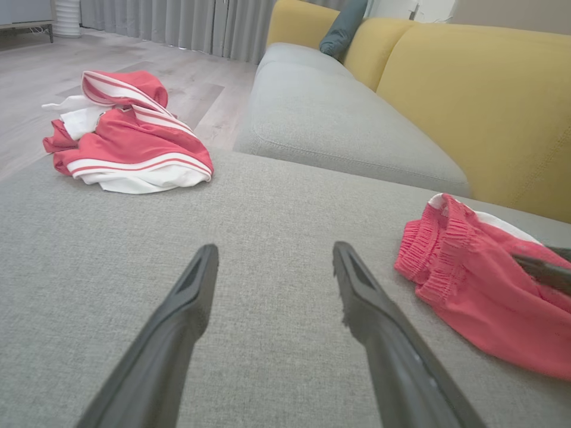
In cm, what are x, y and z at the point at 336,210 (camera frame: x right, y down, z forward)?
(5.8, -0.4, 33.9)

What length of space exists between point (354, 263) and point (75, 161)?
309mm

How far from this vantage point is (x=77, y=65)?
6.320 ft

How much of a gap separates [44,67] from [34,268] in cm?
225.2

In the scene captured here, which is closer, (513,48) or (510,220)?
(510,220)

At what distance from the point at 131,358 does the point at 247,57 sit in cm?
390.0

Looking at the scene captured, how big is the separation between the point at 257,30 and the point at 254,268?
12.300ft

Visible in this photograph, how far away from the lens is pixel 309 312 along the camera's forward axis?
0.214 metres

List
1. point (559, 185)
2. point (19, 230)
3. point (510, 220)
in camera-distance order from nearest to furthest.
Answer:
point (19, 230)
point (510, 220)
point (559, 185)

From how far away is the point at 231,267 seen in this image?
23.2cm

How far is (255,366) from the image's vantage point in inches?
6.93

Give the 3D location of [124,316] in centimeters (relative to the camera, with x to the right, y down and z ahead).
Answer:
(-10.6, 6.7, 18.2)

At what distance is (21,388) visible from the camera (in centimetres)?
14.0

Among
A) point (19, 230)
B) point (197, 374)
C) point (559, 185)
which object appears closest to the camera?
point (197, 374)

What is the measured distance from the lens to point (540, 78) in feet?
2.066

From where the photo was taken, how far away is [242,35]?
10.937 ft

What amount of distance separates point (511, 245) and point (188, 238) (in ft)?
0.921

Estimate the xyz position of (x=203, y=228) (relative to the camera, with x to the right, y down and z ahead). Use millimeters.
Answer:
(-75, 13, 264)

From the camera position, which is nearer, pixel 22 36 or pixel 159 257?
pixel 159 257

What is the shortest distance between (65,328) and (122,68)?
2471mm

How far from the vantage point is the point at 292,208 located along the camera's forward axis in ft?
1.055

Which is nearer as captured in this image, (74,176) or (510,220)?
(74,176)

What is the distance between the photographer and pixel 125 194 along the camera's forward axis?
28.8cm
